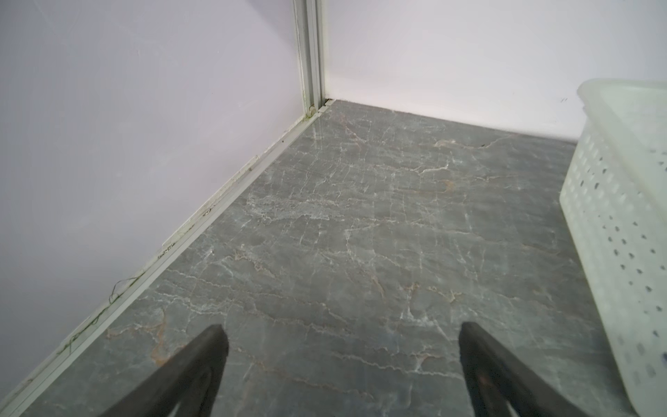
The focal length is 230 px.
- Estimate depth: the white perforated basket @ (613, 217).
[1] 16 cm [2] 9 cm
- 1
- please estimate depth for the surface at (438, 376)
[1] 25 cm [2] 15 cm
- 2
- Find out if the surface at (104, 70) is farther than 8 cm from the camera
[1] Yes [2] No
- 1
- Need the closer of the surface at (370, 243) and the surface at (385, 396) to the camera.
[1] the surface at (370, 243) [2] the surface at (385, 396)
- 2
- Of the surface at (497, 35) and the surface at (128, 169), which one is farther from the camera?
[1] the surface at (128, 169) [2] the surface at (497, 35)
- 2
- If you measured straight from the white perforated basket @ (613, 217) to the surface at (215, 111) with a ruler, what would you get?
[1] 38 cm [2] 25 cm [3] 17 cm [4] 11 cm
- 1
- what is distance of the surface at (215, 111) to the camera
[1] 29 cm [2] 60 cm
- 1
